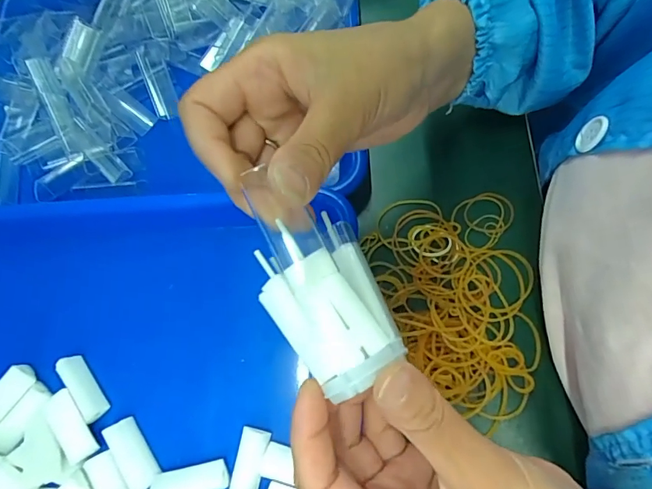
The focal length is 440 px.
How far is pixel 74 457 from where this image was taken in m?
0.283

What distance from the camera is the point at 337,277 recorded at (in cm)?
17.0

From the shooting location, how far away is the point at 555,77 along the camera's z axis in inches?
10.88

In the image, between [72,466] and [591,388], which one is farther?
[72,466]

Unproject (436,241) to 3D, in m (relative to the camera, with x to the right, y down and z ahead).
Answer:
(0.079, -0.002, 0.312)

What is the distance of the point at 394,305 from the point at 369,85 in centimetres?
16.4

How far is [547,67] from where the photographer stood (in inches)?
10.60

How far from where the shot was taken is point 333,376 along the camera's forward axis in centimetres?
16.5

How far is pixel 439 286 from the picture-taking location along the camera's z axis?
0.300 metres

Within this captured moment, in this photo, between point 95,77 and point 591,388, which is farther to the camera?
point 95,77

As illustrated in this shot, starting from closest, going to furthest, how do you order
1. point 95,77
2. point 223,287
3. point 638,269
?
point 638,269
point 223,287
point 95,77

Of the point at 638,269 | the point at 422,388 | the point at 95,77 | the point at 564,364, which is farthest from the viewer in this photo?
the point at 95,77

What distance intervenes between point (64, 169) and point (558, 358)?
384 millimetres

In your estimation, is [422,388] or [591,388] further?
[591,388]

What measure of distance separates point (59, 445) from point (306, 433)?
214 millimetres

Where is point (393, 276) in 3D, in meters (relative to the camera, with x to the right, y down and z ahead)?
(0.048, 0.023, 0.313)

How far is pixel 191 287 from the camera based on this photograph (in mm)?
320

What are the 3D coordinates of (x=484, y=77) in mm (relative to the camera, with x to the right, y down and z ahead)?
(89, -94, 245)

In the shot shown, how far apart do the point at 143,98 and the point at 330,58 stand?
248 millimetres

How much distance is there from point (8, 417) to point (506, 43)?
0.389 metres

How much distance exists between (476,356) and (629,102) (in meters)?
0.163

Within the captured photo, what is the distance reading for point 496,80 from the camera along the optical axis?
248mm

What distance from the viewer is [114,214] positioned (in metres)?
0.322
